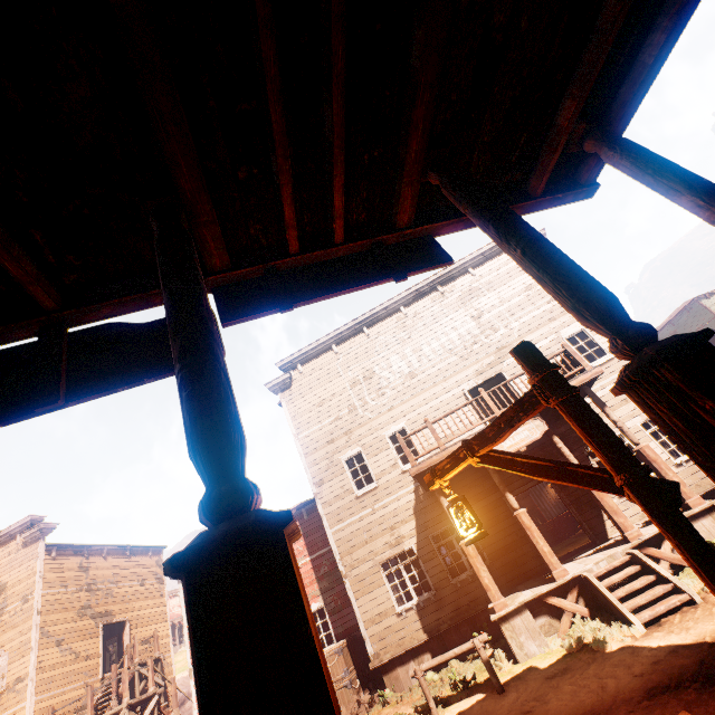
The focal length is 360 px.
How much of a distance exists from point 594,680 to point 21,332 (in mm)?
8709

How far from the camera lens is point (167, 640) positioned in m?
21.3

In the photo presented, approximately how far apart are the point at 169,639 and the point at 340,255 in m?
28.0

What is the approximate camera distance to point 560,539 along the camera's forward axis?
58.4 feet

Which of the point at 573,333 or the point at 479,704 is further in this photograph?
the point at 573,333

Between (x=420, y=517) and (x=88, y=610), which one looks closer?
(x=420, y=517)

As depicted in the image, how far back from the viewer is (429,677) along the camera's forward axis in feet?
33.8

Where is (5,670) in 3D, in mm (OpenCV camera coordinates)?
(-15082, 13409, 15297)

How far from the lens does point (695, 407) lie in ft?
4.84

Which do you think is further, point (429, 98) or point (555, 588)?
point (555, 588)

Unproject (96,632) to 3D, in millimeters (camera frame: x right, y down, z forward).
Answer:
(-13157, 13890, 18031)

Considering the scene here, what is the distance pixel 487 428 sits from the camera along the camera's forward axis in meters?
3.07

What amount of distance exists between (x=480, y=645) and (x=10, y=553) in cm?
2305

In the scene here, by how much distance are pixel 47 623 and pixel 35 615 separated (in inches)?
27.6

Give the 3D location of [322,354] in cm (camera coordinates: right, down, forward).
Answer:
(-168, -13, 1709)

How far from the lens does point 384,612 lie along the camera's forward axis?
11664 millimetres

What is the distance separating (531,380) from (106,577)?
26.0 meters

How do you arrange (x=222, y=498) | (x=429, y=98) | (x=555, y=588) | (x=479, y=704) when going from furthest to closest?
(x=555, y=588) → (x=479, y=704) → (x=429, y=98) → (x=222, y=498)

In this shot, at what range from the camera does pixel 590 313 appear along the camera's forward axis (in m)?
1.85

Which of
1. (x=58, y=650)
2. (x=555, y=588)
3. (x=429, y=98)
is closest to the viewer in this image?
(x=429, y=98)

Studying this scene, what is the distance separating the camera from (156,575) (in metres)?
23.0

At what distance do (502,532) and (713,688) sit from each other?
25.6 ft

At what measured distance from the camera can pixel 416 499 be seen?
13.0 meters
